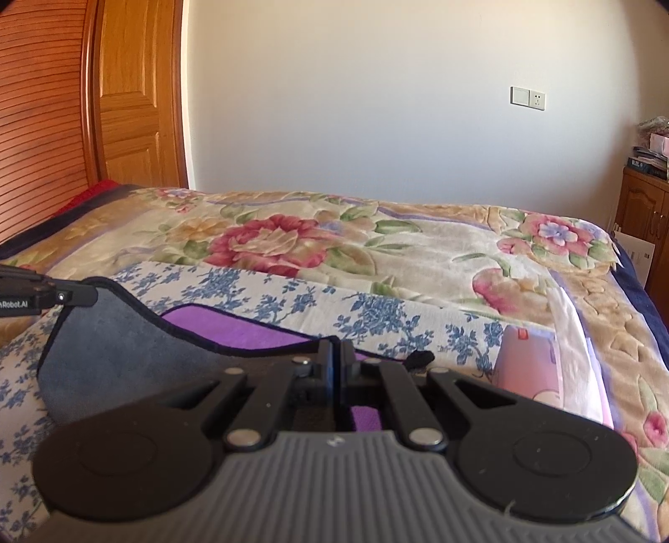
hey which is further back, the spot at x=399, y=255 or the spot at x=585, y=398
Tell me briefly.

The spot at x=399, y=255 is further.

Depth comparison between the spot at x=164, y=468 and the spot at x=351, y=10: which is farther? Tell me briefly.

Looks like the spot at x=351, y=10.

What's the length of the vector from the spot at x=351, y=10 to the spot at x=580, y=126? Tell me briefly.

About 1203mm apart.

Please compare the spot at x=240, y=216 and the spot at x=305, y=399 and say which is nearer to the camera. Tell me briefly.

That's the spot at x=305, y=399.

From the viewpoint of this shot, is the spot at x=580, y=126 under 2000mm away? Return a boolean.

True

